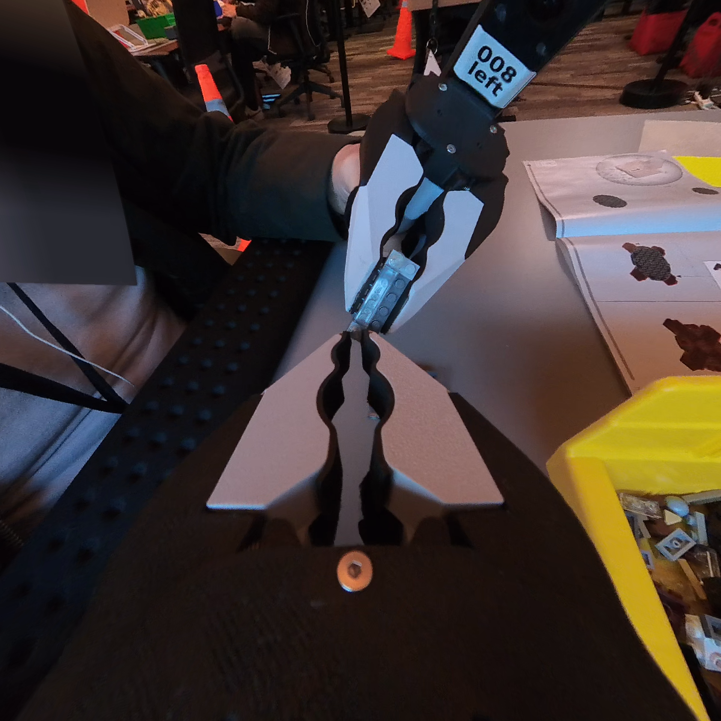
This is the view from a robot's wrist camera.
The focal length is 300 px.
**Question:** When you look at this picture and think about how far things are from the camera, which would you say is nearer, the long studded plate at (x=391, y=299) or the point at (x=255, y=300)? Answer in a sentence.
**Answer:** Between the long studded plate at (x=391, y=299) and the point at (x=255, y=300), the one closer to the camera is the long studded plate at (x=391, y=299).

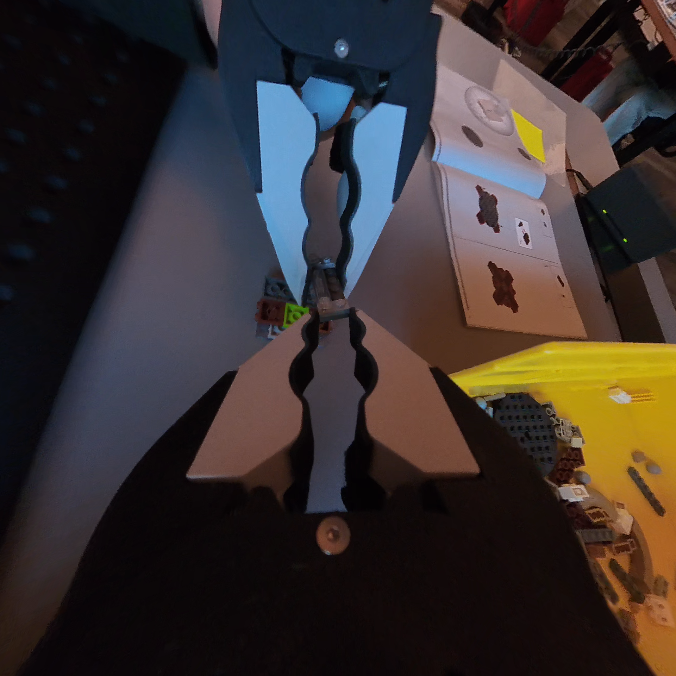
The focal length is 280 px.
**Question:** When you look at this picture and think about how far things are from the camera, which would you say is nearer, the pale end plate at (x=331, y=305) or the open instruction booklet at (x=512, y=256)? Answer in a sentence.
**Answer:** Between the pale end plate at (x=331, y=305) and the open instruction booklet at (x=512, y=256), the one closer to the camera is the pale end plate.

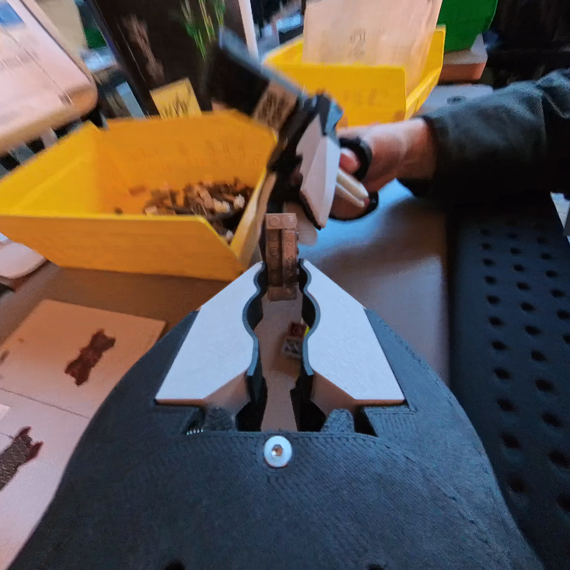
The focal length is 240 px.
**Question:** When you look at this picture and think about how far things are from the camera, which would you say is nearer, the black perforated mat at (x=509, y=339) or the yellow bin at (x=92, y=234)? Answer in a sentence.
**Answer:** Between the black perforated mat at (x=509, y=339) and the yellow bin at (x=92, y=234), the one closer to the camera is the black perforated mat.

